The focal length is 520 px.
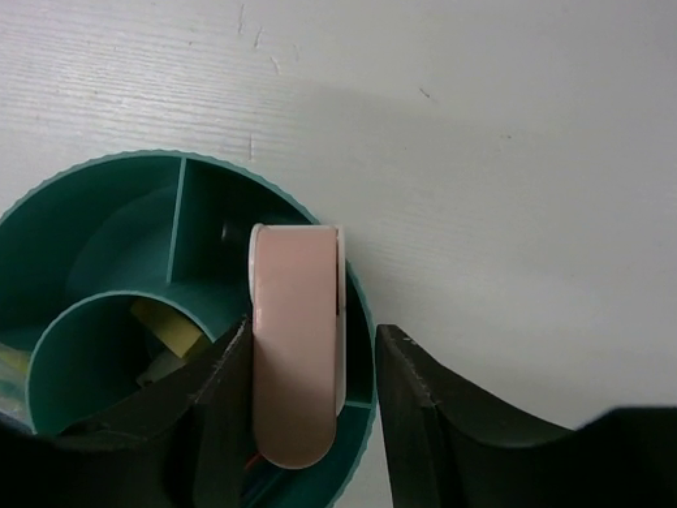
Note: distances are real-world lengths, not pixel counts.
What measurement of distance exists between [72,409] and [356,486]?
0.16 metres

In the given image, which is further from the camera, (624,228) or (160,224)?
(624,228)

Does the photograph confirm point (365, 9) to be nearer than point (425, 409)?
No

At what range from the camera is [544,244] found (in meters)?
0.26

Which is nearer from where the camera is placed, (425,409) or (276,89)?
(425,409)

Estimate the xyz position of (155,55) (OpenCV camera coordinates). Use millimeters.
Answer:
(-92, -100, 255)

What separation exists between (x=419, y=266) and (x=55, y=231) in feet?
0.54

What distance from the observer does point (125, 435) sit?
0.07 meters

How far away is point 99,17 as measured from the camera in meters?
0.25

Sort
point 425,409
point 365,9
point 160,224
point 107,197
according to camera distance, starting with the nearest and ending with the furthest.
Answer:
point 425,409
point 107,197
point 160,224
point 365,9

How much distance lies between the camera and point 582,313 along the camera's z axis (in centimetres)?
26.3

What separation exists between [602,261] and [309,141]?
15.9 cm

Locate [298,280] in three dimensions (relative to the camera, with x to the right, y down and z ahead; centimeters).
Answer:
(-1.1, 0.7, 14.1)

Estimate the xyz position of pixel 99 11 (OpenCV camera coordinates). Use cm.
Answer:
(-12.1, -12.3, 25.4)

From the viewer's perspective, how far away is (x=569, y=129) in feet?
0.85

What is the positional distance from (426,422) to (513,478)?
31mm

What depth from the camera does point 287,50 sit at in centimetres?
25.6

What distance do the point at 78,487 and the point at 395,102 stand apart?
24.0 centimetres

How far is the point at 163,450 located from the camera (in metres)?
0.06

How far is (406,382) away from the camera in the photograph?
0.321 feet

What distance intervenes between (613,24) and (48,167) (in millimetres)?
293

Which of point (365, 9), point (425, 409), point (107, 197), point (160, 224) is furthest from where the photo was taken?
point (365, 9)

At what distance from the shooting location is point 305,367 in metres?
0.14
